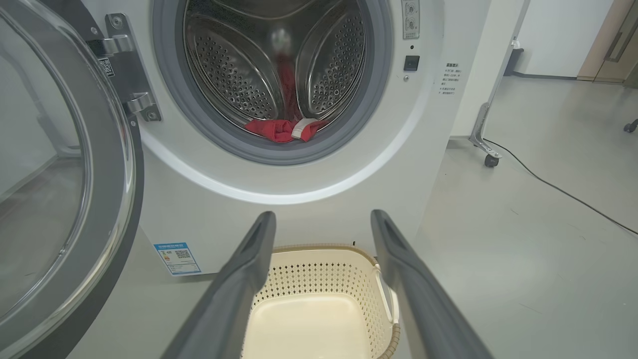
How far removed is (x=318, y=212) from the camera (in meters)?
0.464

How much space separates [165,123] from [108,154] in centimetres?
11.9

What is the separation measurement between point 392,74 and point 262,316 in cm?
47.5

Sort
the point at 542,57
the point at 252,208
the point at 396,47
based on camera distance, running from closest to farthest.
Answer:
the point at 396,47 < the point at 252,208 < the point at 542,57

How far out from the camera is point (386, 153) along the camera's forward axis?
40.7 cm

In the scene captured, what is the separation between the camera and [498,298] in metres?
0.602

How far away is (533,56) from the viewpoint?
8.249 ft

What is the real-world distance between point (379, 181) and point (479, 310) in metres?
0.431

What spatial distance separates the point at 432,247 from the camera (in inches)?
27.44

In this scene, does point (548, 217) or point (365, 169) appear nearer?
point (365, 169)

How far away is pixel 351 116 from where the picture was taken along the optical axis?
379 millimetres

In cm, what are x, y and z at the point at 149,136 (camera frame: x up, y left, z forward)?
(7.8, 24.8, 34.5)

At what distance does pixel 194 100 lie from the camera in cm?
33.7

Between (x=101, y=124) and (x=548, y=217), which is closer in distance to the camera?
(x=101, y=124)

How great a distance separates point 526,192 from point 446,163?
0.354 m

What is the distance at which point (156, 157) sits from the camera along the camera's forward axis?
1.195 ft

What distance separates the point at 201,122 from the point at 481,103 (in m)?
1.148

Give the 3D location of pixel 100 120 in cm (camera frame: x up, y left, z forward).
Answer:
(6.9, 21.6, 22.9)

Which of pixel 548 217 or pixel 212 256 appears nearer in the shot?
pixel 212 256

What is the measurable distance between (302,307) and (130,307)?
1.039 ft

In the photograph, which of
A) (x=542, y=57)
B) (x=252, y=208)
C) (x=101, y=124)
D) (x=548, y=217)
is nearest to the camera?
(x=101, y=124)

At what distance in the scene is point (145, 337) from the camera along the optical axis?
396mm

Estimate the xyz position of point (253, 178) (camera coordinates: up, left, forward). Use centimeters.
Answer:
(2.1, 11.4, 41.4)
